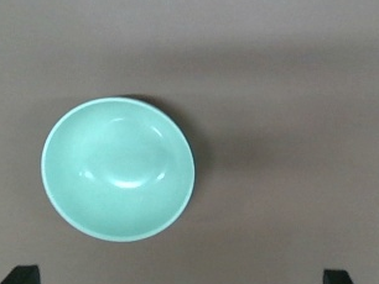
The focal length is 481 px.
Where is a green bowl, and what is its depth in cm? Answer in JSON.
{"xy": [118, 168], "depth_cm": 47.3}
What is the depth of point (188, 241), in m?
0.50
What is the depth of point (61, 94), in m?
0.46
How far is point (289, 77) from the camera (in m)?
0.45
